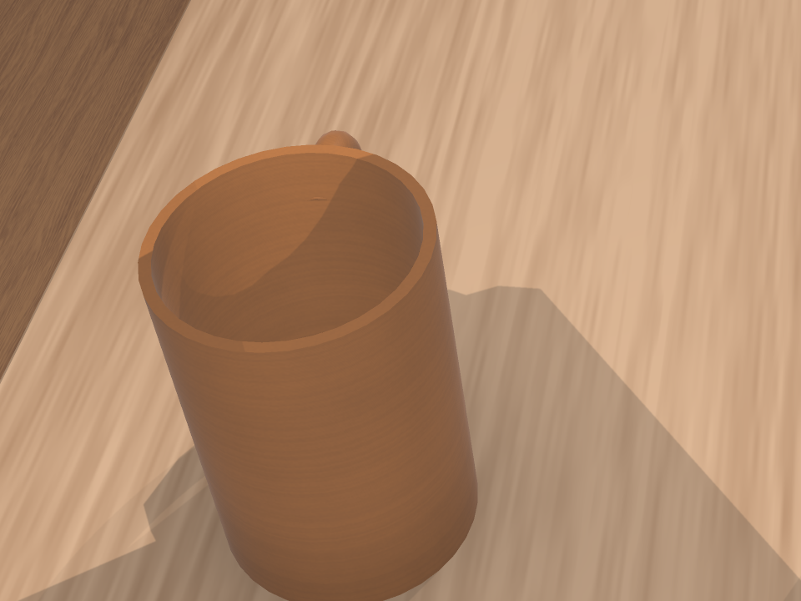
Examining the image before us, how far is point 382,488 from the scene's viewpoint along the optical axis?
0.38 meters

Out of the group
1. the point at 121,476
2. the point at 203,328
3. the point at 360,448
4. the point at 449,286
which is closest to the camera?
the point at 360,448

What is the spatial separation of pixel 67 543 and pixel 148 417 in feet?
0.15

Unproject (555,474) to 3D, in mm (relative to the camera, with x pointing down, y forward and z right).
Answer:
(46, 426, 41)

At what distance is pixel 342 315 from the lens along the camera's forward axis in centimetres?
42.4

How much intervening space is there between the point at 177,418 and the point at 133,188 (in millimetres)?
107

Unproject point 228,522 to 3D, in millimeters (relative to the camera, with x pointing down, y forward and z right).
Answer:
(56, 403, -43)

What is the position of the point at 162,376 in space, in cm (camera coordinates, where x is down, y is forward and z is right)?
(2.2, 47.1, -7.0)

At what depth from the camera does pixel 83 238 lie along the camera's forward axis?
52.0 centimetres

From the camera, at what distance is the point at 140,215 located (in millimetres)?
524

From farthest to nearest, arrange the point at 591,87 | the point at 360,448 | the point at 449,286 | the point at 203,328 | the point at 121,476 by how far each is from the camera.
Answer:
the point at 591,87 > the point at 449,286 > the point at 121,476 > the point at 203,328 > the point at 360,448

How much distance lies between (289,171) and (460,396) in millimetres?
69

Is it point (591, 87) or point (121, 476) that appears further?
point (591, 87)

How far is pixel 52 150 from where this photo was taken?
1754mm

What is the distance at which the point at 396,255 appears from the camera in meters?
0.40

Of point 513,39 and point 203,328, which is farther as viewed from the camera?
point 513,39

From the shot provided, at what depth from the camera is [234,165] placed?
0.39 metres

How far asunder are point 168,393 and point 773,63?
0.23 metres

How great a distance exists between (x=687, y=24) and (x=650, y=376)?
0.540 feet

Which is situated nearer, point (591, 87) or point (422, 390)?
point (422, 390)

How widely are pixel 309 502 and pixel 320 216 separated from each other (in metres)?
0.07

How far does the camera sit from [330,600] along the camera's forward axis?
40.3 cm

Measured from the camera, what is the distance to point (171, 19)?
74.98 inches
